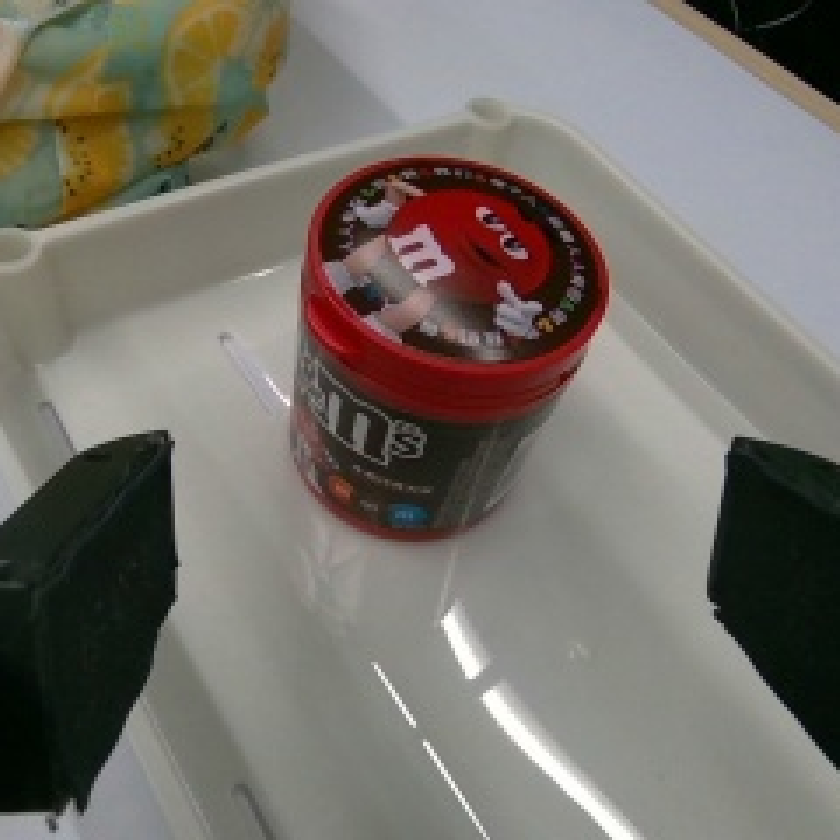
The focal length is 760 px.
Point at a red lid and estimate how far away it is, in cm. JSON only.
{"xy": [456, 274], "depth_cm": 15.3}
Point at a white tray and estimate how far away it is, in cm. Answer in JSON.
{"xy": [491, 684], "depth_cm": 18.7}
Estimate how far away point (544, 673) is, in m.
0.19
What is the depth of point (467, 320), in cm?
14.8
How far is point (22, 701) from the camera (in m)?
0.06
